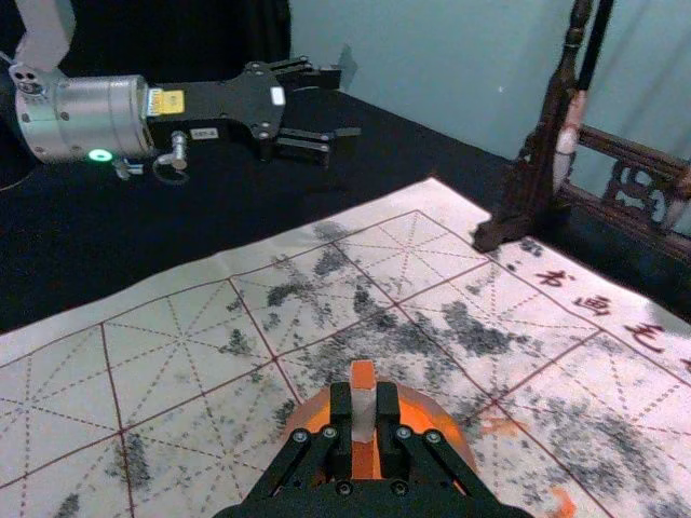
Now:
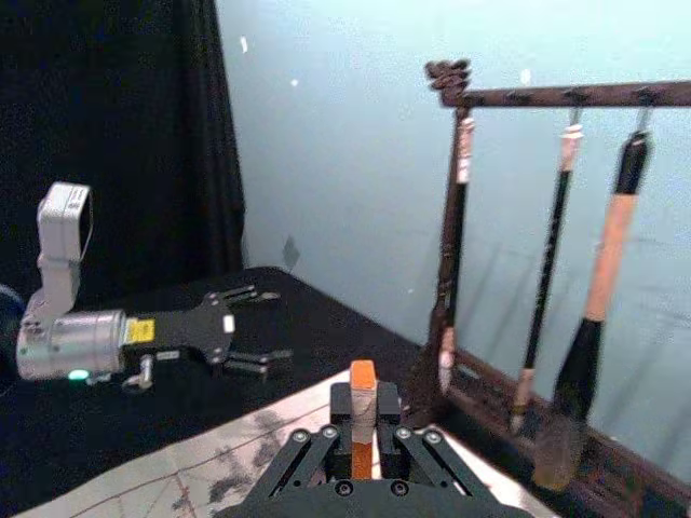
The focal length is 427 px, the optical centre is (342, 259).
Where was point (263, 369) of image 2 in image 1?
[325, 148]
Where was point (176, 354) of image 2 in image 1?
[214, 133]
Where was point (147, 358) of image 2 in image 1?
[179, 135]
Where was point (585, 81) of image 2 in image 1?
out of view
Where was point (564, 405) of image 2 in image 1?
out of view
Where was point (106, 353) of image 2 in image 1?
[127, 126]
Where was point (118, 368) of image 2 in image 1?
[146, 149]
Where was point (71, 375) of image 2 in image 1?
[92, 154]
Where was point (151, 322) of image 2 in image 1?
[180, 93]
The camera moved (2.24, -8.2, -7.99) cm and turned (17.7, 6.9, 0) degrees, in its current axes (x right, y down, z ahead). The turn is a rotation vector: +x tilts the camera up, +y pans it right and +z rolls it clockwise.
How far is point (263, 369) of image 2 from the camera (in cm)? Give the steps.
In image 1: (325, 148)
Lens distortion: small
Without the rotation = (325, 148) rotated by (-17.7, -6.9, 0) degrees = (274, 282)
Shift in y = 282 − 369 = -87 px
Pixels from centre = 282 − 259 = 23 px
Depth = (focal length × move down − pixels from centre × move ahead) ÷ shift = (427 × (-8.2) − 23 × (-7.99)) ÷ (-87) = (-3501.4 − (-183.77)) ÷ (-87) = -3317.63 ÷ (-87) = 38.1 cm
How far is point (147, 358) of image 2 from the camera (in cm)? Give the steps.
In image 1: (179, 135)
Lens distortion: small
Without the rotation = (179, 135) rotated by (-17.7, -6.9, 0) degrees = (125, 267)
Shift in y = 267 − 358 = -91 px
Pixels from centre = 267 − 259 = 8 px
Depth = (focal length × move down − pixels from centre × move ahead) ÷ shift = (427 × (-8.2) − 8 × (-7.99)) ÷ (-91) = (-3501.4 − (-63.92)) ÷ (-91) = -3437.48 ÷ (-91) = 37.8 cm
